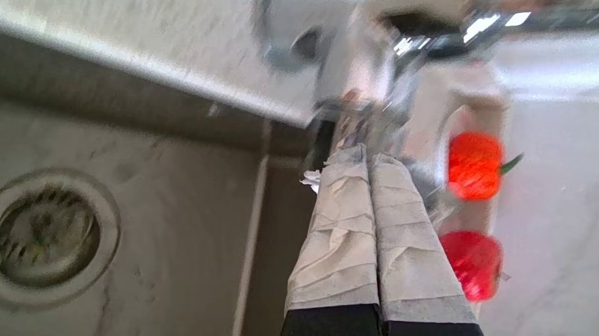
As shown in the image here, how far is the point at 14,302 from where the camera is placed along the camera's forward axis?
32.7cm

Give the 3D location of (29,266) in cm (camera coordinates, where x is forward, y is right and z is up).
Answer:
(33.4, -20.4, -7.5)

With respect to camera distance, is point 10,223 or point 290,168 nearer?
point 10,223

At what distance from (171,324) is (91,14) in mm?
368

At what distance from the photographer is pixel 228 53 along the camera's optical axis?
8.40 inches

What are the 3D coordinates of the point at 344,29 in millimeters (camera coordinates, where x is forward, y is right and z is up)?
(198, 21, 63)

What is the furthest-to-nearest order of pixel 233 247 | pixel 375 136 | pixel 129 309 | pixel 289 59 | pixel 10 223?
pixel 233 247, pixel 129 309, pixel 10 223, pixel 289 59, pixel 375 136

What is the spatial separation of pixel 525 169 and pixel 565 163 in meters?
0.044

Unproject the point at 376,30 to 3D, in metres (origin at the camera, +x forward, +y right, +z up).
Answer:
(0.198, 0.035, 0.063)

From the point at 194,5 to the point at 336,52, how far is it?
6.6 cm

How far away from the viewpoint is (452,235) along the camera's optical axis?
47.3 cm

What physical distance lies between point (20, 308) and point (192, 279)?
0.551 ft

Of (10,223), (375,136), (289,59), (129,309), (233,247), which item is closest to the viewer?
(375,136)

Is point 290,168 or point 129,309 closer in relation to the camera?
point 129,309

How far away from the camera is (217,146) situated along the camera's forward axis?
1.595 feet

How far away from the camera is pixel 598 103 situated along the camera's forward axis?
1.545 feet

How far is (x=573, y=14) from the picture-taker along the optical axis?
172 millimetres

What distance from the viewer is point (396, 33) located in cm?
20.3

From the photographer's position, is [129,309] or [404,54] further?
[129,309]

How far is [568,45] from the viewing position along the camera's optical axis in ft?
1.144

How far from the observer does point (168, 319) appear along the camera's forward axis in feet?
1.462

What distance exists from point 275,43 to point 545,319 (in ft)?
1.457

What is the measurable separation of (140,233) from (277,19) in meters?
0.265
